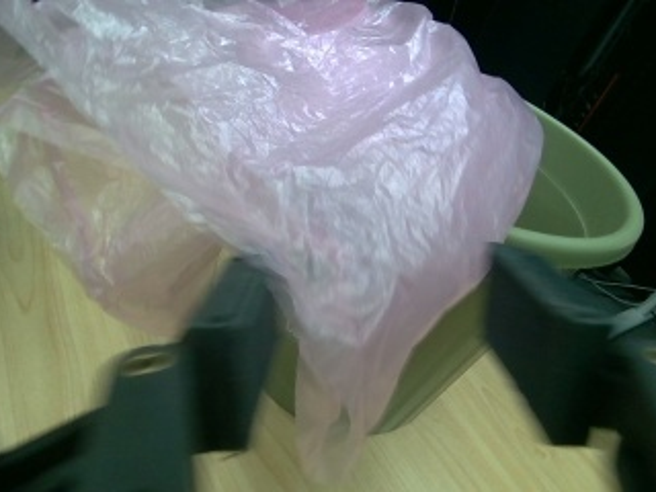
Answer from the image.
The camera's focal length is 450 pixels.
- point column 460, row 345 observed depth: 8.9 inches.
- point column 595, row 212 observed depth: 9.9 inches.
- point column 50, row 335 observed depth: 11.4 inches.
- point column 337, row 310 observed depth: 3.5 inches.
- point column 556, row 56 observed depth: 52.9 inches.
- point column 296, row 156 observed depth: 4.1 inches.
